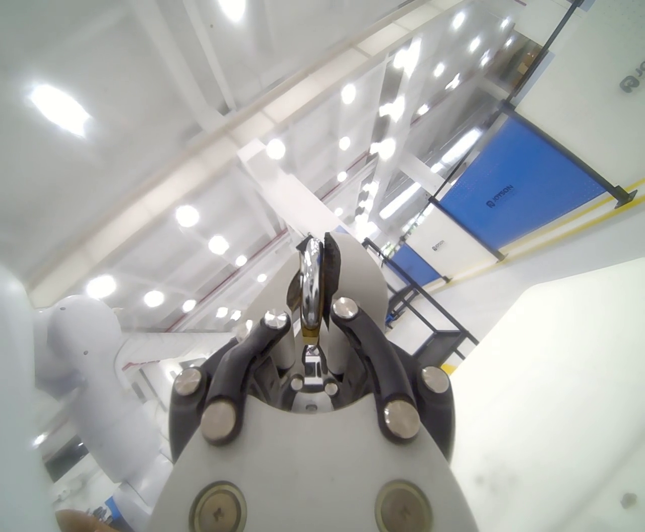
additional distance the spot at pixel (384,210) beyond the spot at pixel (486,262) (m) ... 2.37
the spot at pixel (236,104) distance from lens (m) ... 2.48
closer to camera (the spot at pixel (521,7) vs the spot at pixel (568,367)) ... spot at pixel (568,367)
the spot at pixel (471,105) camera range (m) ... 4.66
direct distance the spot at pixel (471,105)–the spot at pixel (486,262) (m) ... 3.60
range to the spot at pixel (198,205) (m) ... 3.03
